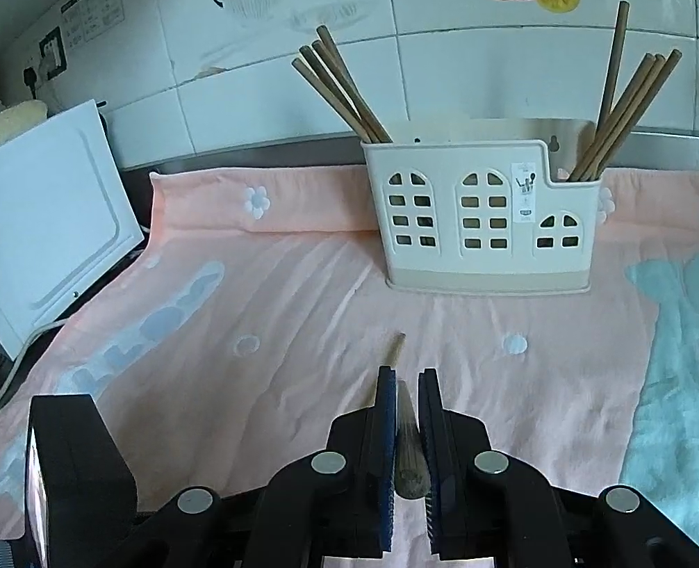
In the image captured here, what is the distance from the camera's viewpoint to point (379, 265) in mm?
443

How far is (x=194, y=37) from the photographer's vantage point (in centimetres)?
48.2

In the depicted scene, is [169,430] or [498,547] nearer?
[498,547]

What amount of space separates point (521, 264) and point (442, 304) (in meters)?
0.08

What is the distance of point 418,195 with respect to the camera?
0.34m

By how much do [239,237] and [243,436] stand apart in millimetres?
341

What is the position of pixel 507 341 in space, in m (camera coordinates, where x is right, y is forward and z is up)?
(0.122, 0.316, -0.046)

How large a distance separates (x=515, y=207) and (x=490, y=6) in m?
0.23

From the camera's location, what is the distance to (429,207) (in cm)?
34.3

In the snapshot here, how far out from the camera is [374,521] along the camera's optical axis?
7.0 centimetres

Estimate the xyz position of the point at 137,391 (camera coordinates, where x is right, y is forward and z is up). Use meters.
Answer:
(-0.199, 0.354, -0.099)

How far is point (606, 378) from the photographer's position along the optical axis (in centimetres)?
26.0

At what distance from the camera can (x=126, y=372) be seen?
0.38m

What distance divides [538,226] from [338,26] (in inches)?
12.33

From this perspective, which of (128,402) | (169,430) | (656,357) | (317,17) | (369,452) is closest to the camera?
(369,452)

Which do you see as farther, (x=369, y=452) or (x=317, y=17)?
(x=317, y=17)

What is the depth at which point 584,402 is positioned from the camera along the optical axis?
0.819ft
